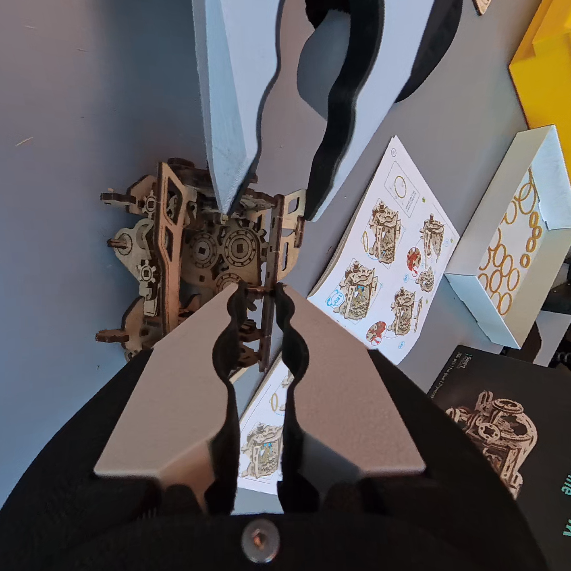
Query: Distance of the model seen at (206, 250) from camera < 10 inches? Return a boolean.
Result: True
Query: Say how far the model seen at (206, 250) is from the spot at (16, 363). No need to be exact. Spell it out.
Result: Four inches.
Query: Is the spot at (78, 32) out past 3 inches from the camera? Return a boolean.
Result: True
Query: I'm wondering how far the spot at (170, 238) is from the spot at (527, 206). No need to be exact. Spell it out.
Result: Eighteen inches.
